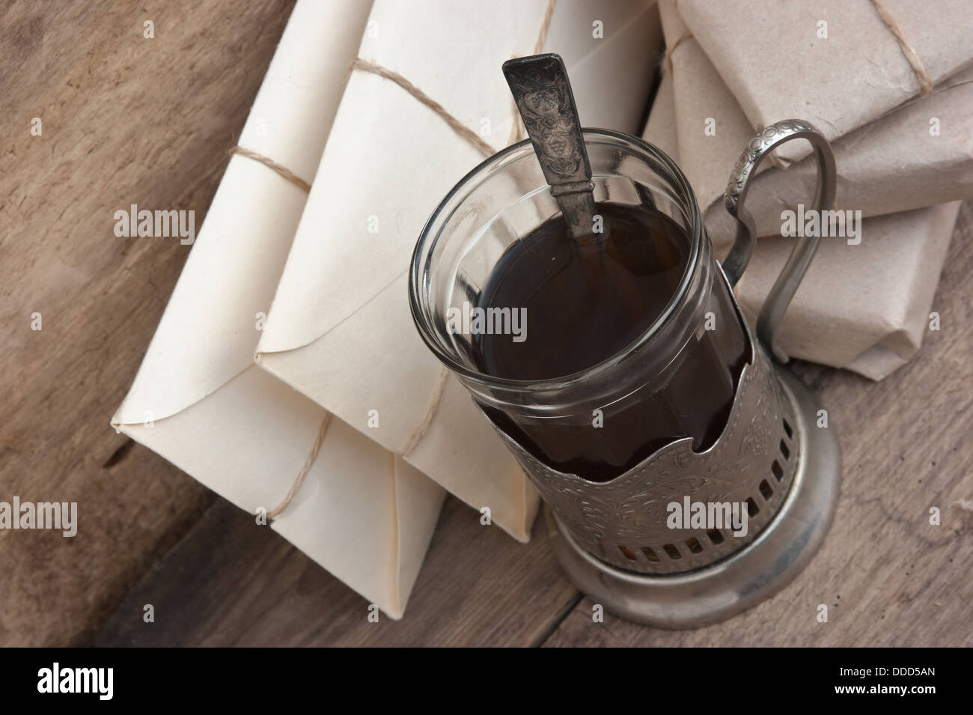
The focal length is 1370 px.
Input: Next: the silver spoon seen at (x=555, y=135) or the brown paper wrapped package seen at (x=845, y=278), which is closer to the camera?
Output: Going with the silver spoon.
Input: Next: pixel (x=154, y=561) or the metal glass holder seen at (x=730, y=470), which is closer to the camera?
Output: Going with the metal glass holder seen at (x=730, y=470).
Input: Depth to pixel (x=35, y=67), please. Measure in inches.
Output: Approximately 13 in.
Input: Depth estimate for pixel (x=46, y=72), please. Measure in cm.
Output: Pixel (x=46, y=72) sits about 33 cm away.
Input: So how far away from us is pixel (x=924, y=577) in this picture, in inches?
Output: The depth is 14 in.
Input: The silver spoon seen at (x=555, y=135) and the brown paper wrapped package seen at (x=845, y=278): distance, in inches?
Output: Roughly 4 in.
